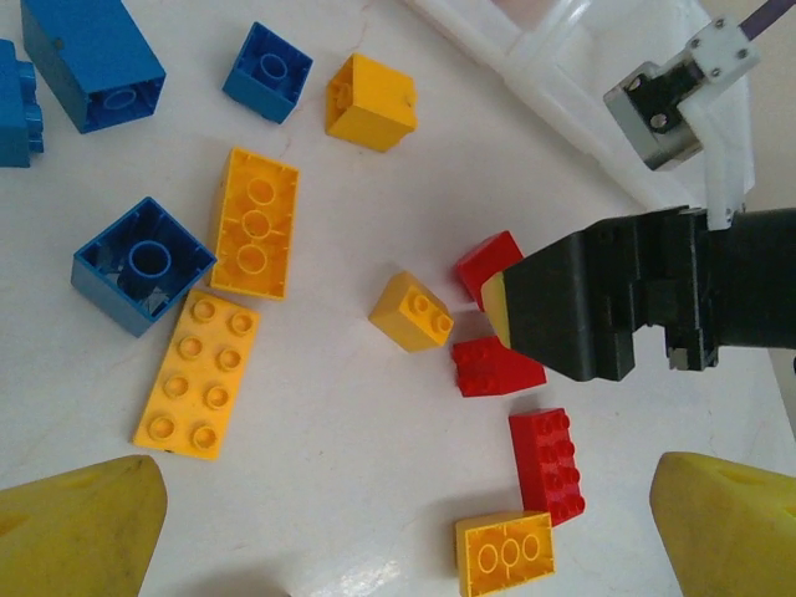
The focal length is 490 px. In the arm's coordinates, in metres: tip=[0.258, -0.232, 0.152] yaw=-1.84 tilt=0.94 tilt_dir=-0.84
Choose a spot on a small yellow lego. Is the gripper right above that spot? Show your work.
Small yellow lego: pixel (504, 550)
Going straight down, the gripper lands at: (209, 464)
Offset right in the image ≈ 0.152 m
Offset up in the image ≈ -0.046 m
Image right, in the arm's axes = (cos(yaw), sin(yaw)) = (cos(-1.84), sin(-1.84)) = (-0.266, -0.964)
Image up, in the arm's axes = (-sin(yaw), cos(yaw)) = (0.964, -0.266)
Move = offset right * image right + offset up * image up = 0.152 * (-0.266, -0.964) + (-0.046) * (0.964, -0.266) = (-0.085, -0.134) m
New position = tip + move = (0.258, -0.232) + (-0.085, -0.134) = (0.173, -0.366) m
Length of the move = sqrt((-0.085)^2 + (-0.134)^2) = 0.159 m
Lined up (within 0.02 m)? 0.159 >= 0.02, so no
